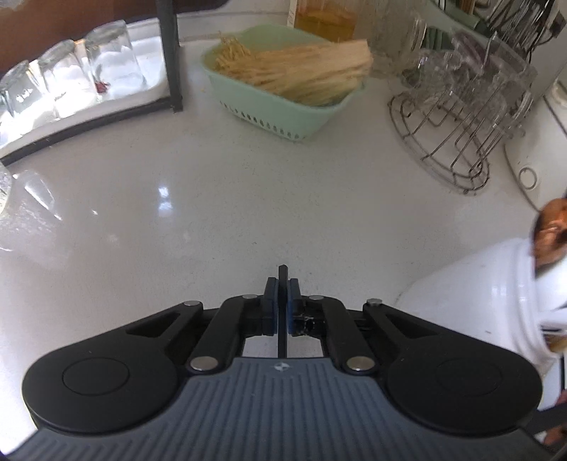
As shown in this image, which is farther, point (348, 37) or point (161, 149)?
point (348, 37)

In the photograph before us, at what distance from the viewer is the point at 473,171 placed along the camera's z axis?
11.00 inches

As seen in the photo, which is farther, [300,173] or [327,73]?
[300,173]

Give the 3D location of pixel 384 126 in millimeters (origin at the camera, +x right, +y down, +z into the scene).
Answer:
(119, -114, 282)

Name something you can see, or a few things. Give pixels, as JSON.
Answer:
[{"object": "thin black chopstick", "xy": [282, 273]}]

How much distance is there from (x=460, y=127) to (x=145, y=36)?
1.587 ft

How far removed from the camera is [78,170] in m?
0.20

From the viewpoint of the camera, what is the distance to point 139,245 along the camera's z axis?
0.599 ft

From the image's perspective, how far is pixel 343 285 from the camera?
7.64 inches

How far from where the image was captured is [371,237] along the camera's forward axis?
0.21 meters

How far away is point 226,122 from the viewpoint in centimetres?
24.6

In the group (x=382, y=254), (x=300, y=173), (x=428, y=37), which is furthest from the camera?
(x=428, y=37)

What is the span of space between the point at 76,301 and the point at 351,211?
24.0 cm

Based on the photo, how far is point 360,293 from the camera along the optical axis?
19.3cm

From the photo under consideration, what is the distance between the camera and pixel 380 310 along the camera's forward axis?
3.54 inches

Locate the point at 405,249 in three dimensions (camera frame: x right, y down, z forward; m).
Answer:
(0.107, 0.023, 0.215)

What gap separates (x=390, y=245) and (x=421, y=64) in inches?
7.92

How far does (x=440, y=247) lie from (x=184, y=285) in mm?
226
